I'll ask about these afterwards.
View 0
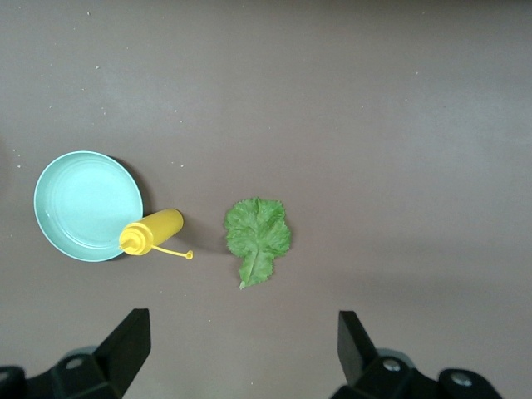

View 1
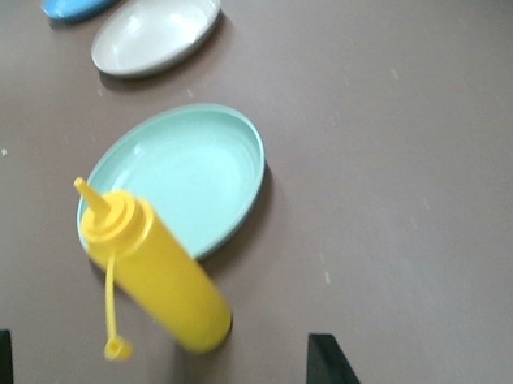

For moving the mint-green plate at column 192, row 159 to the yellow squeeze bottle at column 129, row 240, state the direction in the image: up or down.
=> down
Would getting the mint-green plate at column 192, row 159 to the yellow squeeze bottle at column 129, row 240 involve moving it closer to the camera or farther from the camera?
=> closer
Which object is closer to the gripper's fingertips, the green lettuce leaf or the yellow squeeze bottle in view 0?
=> the yellow squeeze bottle
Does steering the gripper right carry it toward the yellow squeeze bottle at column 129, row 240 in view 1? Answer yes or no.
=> no
